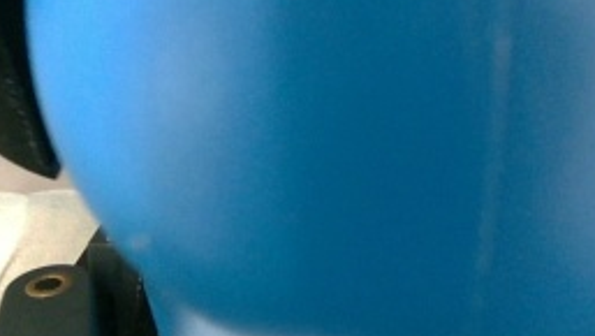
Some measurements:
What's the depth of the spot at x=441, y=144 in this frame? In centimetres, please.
approximately 4.4 centimetres
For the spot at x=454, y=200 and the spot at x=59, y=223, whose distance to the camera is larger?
the spot at x=59, y=223
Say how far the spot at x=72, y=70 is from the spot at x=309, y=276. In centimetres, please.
approximately 3.1 centimetres
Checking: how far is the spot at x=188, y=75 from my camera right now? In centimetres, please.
approximately 4.3 centimetres
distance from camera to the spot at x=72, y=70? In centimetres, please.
approximately 4.8 centimetres
